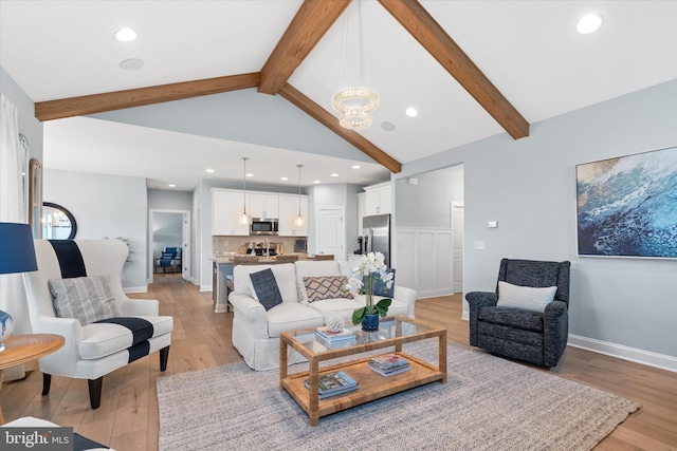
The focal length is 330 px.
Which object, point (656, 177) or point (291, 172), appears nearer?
point (656, 177)

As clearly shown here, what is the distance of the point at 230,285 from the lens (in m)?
5.11

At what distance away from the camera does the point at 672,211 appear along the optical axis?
293cm

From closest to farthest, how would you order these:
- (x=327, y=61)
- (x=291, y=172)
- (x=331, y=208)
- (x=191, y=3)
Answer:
(x=191, y=3), (x=327, y=61), (x=291, y=172), (x=331, y=208)

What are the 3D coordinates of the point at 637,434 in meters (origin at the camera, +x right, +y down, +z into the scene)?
(1.84, 1.29, 2.01)

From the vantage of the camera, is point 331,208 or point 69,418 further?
point 331,208

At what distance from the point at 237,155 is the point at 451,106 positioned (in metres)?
3.48

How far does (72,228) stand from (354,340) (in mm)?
7211

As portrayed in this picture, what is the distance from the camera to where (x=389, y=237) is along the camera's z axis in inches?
252

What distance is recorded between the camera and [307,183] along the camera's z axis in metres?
8.15

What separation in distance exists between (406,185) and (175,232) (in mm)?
9265

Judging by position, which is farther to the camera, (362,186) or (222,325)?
(362,186)

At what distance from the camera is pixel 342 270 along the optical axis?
163 inches

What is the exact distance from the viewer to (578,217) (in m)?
3.59

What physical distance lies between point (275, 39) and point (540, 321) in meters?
3.99

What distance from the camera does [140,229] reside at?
7297 millimetres

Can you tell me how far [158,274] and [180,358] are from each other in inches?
343

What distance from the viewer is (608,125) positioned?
11.1ft

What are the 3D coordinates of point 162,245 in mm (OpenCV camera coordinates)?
(-6345, 724, 11781)

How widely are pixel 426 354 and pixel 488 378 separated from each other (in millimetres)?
686

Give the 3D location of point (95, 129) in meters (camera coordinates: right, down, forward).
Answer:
(-3.19, -1.26, 4.30)

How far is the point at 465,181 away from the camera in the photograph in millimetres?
4934

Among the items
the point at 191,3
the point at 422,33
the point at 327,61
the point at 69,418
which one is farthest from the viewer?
the point at 327,61
